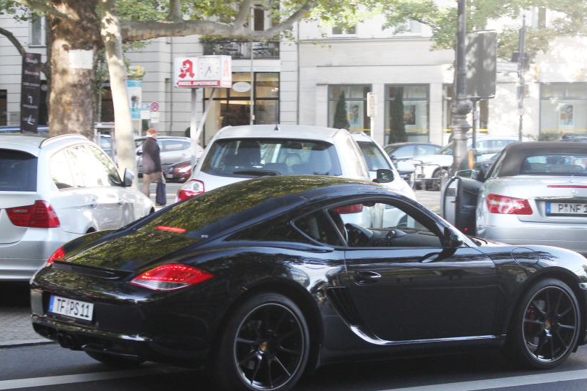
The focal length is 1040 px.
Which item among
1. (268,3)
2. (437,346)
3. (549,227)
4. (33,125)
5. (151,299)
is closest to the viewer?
(151,299)

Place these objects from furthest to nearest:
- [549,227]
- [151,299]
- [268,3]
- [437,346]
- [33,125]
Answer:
[268,3]
[33,125]
[549,227]
[437,346]
[151,299]

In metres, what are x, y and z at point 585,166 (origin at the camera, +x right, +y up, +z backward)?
(3.39, 0.34, -12.23)

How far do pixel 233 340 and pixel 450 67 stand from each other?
4196cm

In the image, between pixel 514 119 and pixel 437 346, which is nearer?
pixel 437 346

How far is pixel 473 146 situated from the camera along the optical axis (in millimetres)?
21589

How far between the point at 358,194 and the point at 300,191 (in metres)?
0.37

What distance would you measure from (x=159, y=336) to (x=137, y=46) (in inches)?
1493

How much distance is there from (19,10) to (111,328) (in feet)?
137

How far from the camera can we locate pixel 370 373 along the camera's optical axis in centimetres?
692

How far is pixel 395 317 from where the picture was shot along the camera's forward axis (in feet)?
21.0

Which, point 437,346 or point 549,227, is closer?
point 437,346

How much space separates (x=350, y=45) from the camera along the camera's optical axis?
4820cm

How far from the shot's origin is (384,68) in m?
48.0

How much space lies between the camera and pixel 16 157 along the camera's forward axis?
907 cm

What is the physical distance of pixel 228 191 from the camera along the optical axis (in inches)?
265

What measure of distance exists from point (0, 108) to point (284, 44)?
14009mm

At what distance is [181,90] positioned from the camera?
155 ft

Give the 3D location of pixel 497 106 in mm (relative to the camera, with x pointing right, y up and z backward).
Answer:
(9038, 3961, -46445)

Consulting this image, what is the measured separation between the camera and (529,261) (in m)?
7.02

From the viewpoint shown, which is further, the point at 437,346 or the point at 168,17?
the point at 168,17

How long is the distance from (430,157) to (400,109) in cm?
1572

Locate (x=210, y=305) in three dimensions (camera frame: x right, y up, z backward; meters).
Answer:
(-0.45, -0.60, -5.65)
